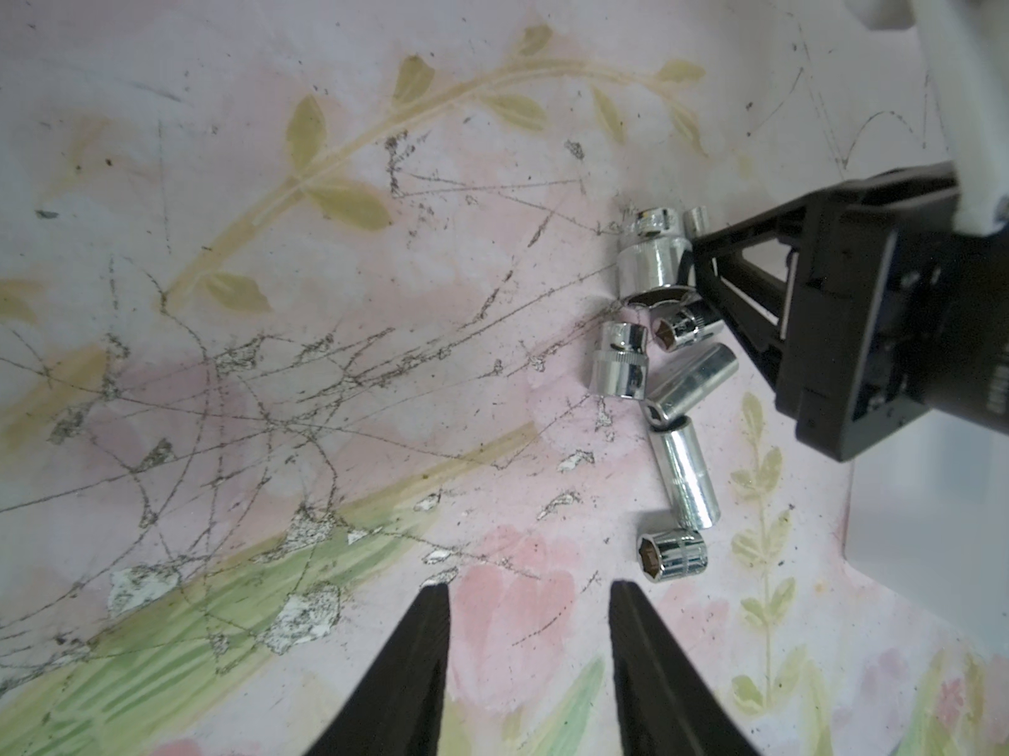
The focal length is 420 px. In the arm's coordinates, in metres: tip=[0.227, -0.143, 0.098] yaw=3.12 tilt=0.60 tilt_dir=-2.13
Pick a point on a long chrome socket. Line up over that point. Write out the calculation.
Long chrome socket: pixel (673, 442)
Spot straight below the gripper: (462, 507)
Gap right in the image ≈ 0.091 m
Gap up in the image ≈ 0.022 m
Image right, in the arm's axes = (cos(yaw), sin(yaw)) = (cos(3.12), sin(3.12)) = (-1.000, 0.022)
Image up, in the arm's axes = (-sin(yaw), cos(yaw)) = (-0.022, -1.000)
Move = gap right * image right + gap up * image up = 0.091 * (-1.000, 0.022) + 0.022 * (-0.022, -1.000) = (-0.091, -0.020) m
Goal = tip + move = (0.227, -0.143) + (-0.091, -0.020) = (0.136, -0.163) m
Distance to move = sqrt((-0.091)^2 + (-0.020)^2) = 0.093 m
Lined up to begin with (within 0.02 m)? 0.093 >= 0.02, so no
